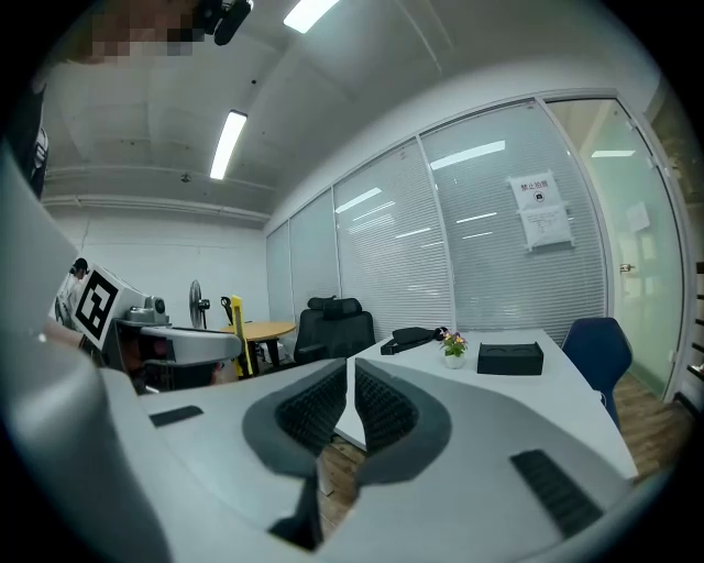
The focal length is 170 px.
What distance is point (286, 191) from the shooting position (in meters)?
2.652

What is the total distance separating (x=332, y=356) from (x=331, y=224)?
1.373m

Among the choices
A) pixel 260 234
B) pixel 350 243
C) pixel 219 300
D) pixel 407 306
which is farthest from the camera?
pixel 260 234

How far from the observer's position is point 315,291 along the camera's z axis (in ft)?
6.725

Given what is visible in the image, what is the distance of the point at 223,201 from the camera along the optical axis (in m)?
2.625

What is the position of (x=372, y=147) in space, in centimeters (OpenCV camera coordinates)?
(21.1, -134.6, 142.2)

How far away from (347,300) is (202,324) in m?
2.412

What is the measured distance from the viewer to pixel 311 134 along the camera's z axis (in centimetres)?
210.3

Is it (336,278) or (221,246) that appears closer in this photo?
(336,278)

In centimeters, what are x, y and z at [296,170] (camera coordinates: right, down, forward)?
(-92.8, -183.5, 242.5)

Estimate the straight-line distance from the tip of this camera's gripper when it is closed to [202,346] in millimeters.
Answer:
135

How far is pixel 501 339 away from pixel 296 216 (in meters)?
2.705

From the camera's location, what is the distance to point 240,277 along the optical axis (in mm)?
2896

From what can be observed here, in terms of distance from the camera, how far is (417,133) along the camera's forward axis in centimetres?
108.2

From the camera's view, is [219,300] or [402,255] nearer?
[402,255]

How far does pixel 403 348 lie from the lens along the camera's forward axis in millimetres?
860

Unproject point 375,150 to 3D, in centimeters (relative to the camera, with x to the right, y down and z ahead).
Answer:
(23.9, -129.2, 139.4)

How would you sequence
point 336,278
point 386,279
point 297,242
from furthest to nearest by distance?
1. point 297,242
2. point 336,278
3. point 386,279

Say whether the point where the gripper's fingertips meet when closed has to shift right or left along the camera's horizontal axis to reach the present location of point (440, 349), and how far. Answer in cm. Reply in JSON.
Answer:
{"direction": "right", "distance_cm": 48.3}

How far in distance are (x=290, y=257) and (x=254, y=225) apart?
1595mm

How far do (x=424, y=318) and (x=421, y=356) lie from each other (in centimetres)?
46.5

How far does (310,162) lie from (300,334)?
2396mm

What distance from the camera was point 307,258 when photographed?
2165mm

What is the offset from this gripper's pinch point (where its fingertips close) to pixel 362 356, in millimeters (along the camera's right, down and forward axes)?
(64, 355, 723)

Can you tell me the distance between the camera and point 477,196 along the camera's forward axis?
0.876m

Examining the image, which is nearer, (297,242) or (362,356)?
(362,356)

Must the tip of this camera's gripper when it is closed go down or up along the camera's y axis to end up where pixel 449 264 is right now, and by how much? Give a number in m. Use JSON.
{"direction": "up", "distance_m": 0.157}
